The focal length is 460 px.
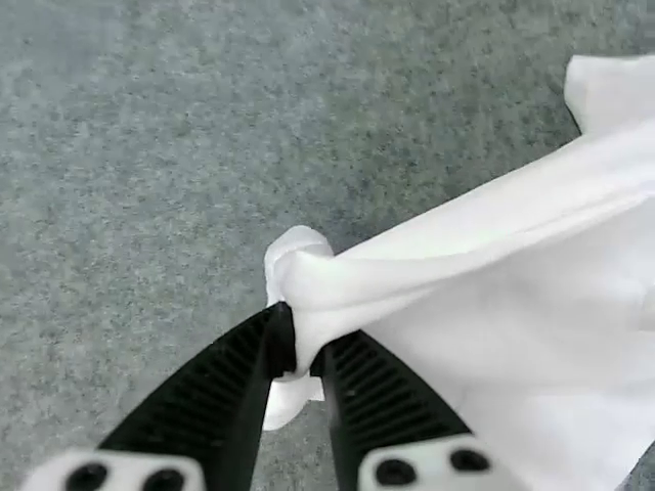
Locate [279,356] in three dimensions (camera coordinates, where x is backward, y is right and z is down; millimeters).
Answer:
(-120, -9, 30)

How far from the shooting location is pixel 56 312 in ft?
0.780

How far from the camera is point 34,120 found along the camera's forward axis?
240 millimetres

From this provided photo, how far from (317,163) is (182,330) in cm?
11.1

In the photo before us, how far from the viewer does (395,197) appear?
24.3 centimetres

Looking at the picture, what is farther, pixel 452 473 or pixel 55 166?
pixel 55 166

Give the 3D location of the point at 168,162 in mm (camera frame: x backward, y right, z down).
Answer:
(-242, -76, -40)

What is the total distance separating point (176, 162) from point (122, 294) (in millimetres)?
73

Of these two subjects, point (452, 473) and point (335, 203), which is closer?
point (452, 473)

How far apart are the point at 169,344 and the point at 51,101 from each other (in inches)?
5.46

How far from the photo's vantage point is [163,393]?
3.68 inches

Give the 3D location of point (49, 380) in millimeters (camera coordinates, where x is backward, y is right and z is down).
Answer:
(-236, -134, 71)

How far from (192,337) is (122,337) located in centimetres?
3.6

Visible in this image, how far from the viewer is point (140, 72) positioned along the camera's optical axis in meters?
0.242

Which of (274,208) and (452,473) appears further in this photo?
(274,208)

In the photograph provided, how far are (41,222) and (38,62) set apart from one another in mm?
83

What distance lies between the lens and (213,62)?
0.798 feet

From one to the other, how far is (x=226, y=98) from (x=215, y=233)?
0.071m

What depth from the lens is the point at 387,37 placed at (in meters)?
0.245

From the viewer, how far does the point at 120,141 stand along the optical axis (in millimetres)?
241

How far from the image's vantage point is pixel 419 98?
24.4 cm
